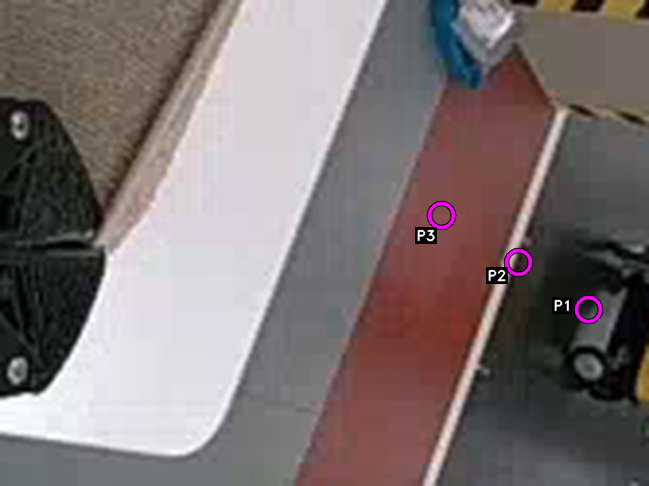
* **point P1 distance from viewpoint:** 4.2 m
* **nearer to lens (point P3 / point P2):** Point P3
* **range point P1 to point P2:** 1.1 m
